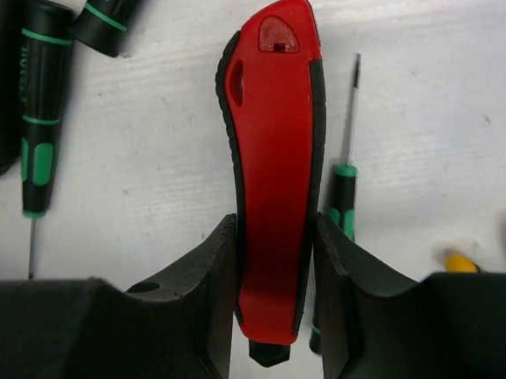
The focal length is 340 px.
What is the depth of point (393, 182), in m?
0.164
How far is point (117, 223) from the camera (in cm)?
17.1
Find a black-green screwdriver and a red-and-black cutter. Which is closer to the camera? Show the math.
Black-green screwdriver: at (46, 43), depth ≈ 13.4 cm
Red-and-black cutter: at (270, 74), depth ≈ 11.3 cm
Depths: 11.3 < 13.4
Answer: red-and-black cutter
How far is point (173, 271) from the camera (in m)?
0.087
